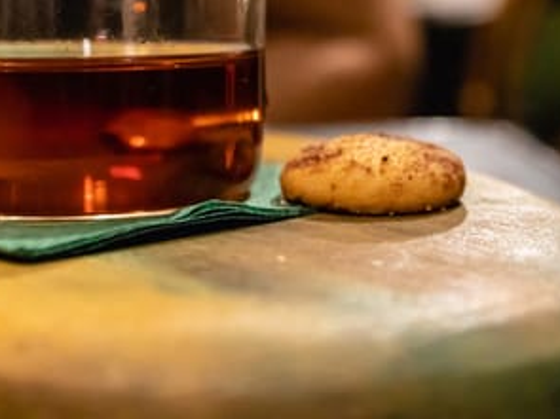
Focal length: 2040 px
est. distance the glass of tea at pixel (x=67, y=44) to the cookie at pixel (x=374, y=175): 3 inches
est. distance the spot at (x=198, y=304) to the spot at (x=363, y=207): 3 inches
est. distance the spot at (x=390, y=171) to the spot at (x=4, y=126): 3 inches
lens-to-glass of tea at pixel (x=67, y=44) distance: 17 inches
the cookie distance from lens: 16 inches
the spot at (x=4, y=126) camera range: 16 inches
